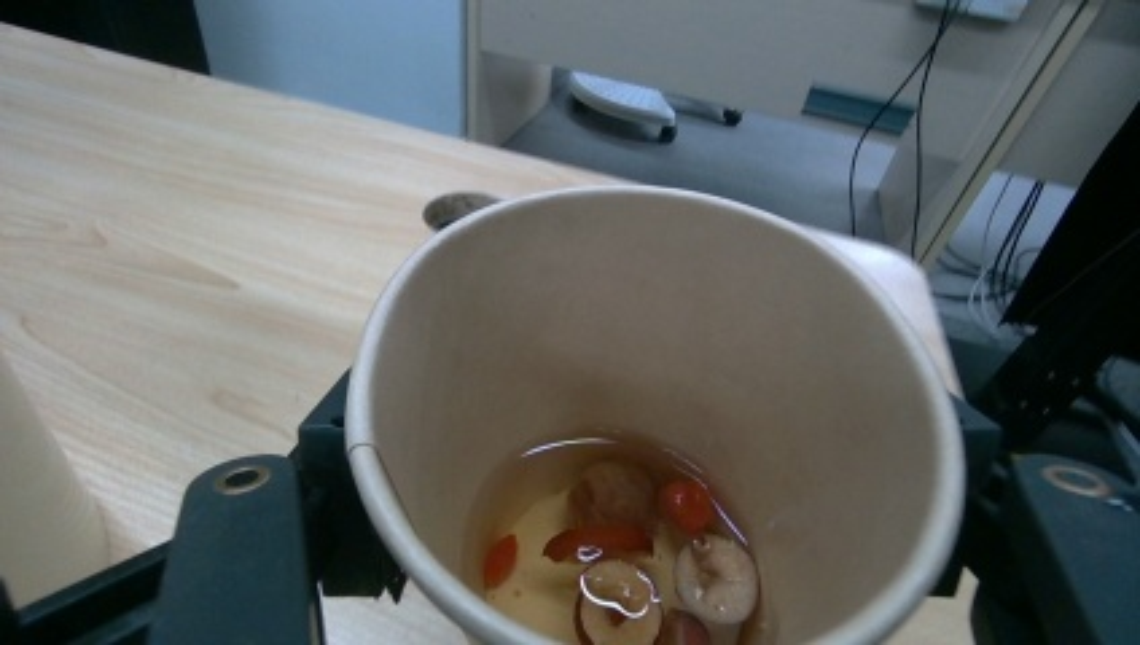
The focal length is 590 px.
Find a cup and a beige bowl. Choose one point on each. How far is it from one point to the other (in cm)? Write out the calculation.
Cup: pixel (52, 536), depth ≈ 13.6 cm
Beige bowl: pixel (646, 310), depth ≈ 11.8 cm
Gap across the image ≈ 14.7 cm
Depth gap = 13.6 − 11.8 = 1.8 cm
Total distance = √(gap across the image² + depth gap²) = √(14.7² + 1.8²) = 14.8 cm
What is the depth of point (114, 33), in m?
1.28
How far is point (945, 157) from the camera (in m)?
1.22
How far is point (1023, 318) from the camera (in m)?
1.09
